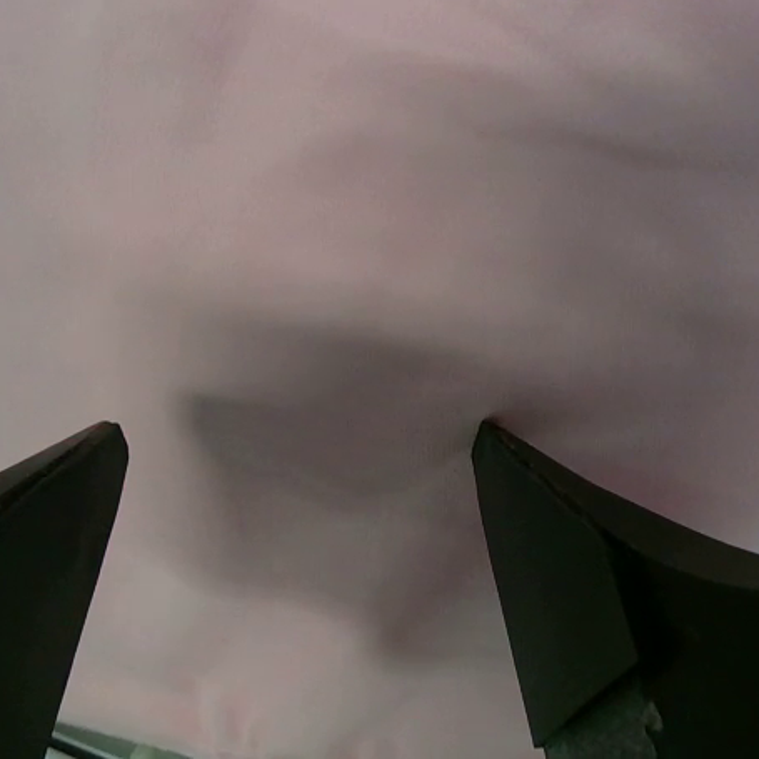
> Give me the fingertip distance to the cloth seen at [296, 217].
Around 2.0 in to the cloth seen at [296, 217].
